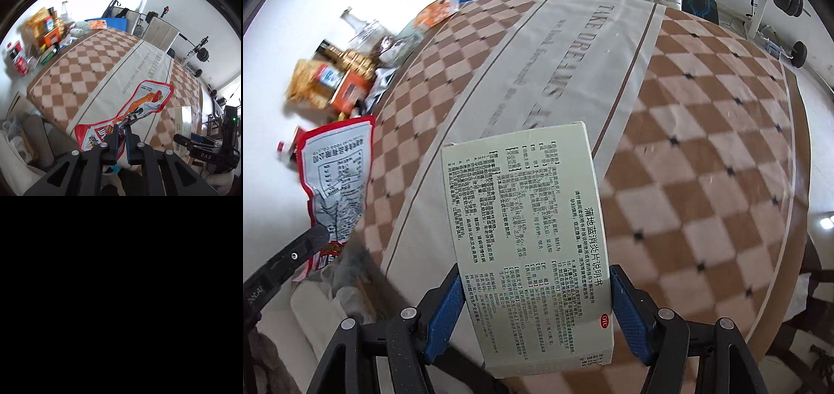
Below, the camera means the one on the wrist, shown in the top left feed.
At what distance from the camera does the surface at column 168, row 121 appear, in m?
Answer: Somewhere near 0.350 meters.
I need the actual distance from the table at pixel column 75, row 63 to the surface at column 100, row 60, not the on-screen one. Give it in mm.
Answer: About 117 millimeters apart.
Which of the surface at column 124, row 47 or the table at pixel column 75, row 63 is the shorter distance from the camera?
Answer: The table at pixel column 75, row 63 is closer.
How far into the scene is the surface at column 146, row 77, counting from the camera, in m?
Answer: Its depth is about 0.407 meters.
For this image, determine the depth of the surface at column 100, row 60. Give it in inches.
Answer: Close to 15.4 inches.
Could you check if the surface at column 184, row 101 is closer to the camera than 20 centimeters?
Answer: no
